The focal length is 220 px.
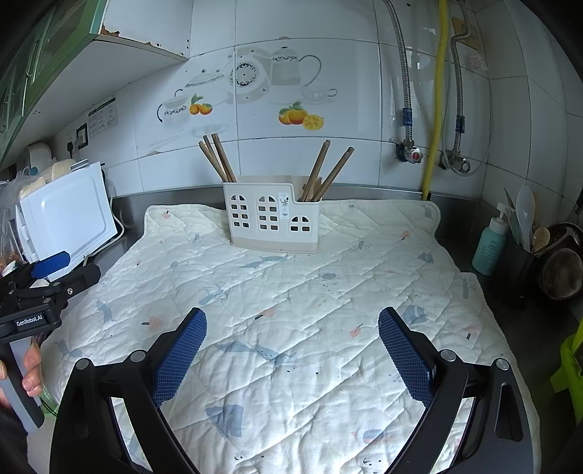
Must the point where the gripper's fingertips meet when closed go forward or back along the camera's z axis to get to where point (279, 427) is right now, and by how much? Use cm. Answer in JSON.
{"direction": "forward", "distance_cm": 3.6}

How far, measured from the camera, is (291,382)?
213 mm

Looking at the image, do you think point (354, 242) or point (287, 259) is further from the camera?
point (354, 242)

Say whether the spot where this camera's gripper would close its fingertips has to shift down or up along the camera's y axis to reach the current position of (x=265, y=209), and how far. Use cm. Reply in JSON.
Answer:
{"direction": "up", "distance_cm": 11.0}

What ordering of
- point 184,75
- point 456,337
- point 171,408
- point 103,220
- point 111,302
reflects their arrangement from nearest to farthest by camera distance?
point 171,408 → point 456,337 → point 111,302 → point 184,75 → point 103,220

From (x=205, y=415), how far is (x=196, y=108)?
0.596 metres

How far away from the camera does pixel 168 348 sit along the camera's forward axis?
0.073 m

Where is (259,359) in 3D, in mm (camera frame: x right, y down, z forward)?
(-37, 131, 240)

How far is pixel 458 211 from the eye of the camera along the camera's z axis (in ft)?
1.496

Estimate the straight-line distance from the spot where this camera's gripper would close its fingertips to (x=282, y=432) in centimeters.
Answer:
14.3

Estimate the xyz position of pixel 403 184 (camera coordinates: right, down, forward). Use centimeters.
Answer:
(27.2, -15.2, 47.7)

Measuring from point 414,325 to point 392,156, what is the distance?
37.2cm

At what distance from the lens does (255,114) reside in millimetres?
440

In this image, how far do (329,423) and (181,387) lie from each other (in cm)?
16.5

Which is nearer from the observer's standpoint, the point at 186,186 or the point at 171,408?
the point at 171,408

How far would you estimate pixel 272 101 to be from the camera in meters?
0.421

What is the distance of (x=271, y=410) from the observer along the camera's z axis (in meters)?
0.182

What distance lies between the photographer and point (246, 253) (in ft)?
1.495

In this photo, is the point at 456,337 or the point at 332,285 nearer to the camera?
the point at 456,337

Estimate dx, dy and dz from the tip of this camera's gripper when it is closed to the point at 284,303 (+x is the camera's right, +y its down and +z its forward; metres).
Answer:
(-0.011, 0.045, 0.197)

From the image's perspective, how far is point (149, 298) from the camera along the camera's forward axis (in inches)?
12.85

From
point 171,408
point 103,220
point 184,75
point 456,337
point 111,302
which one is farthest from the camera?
point 103,220

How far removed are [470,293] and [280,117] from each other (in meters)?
0.520

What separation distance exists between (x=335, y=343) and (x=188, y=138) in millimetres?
551

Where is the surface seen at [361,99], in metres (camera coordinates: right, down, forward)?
(0.155, -0.325, 0.395)

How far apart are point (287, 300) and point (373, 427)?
0.716ft

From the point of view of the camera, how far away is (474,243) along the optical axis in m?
0.456
